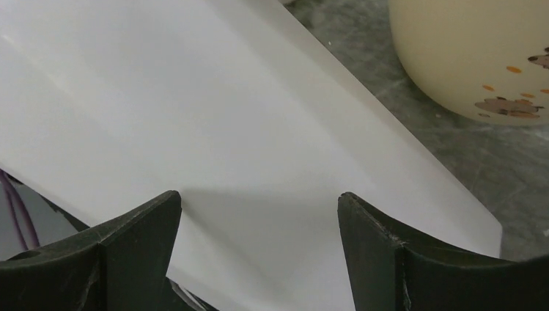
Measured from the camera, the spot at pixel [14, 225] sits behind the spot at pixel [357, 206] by 35.5 centimeters.
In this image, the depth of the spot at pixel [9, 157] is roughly 17.0 centimeters.
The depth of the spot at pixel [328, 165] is 14.6 centimeters.
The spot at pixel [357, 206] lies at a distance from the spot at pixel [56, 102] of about 14.5 centimeters.
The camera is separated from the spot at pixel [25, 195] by 47.1 centimeters.
